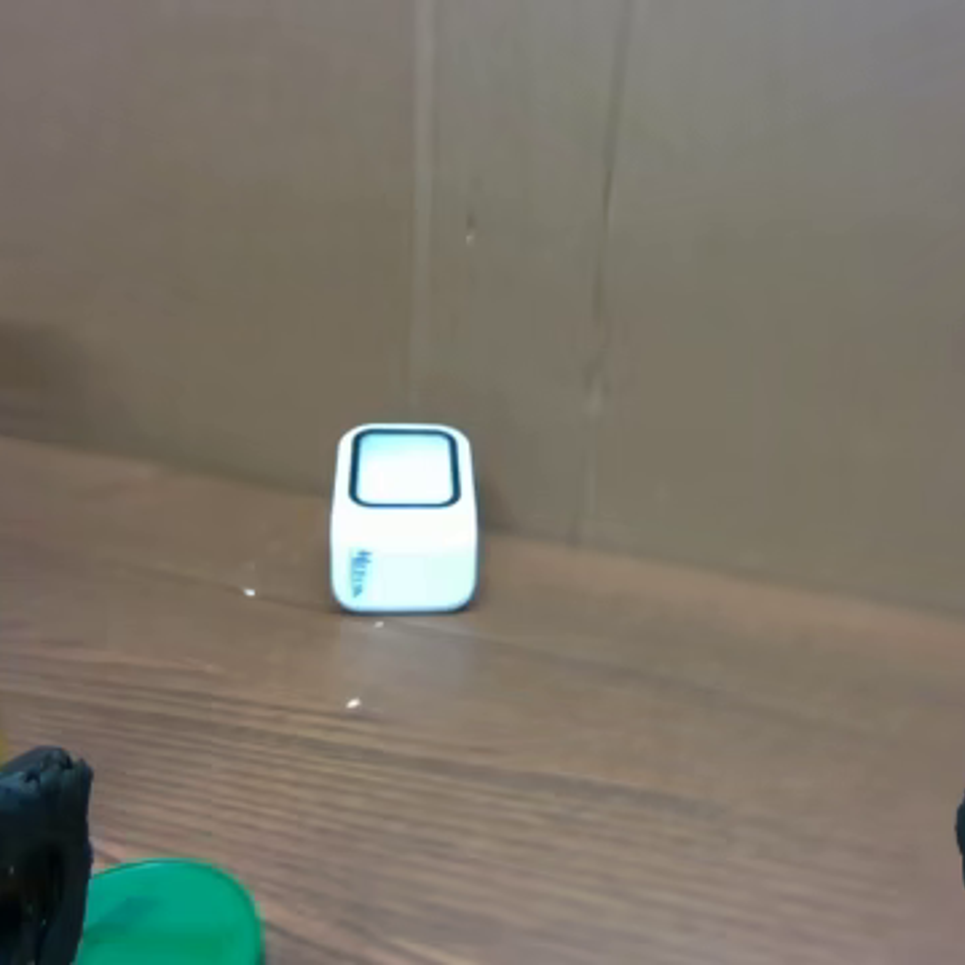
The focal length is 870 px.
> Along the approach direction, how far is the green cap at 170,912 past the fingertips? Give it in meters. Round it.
0.09 meters
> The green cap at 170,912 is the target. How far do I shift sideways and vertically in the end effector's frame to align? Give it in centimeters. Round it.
Left 10 centimeters / down 13 centimeters
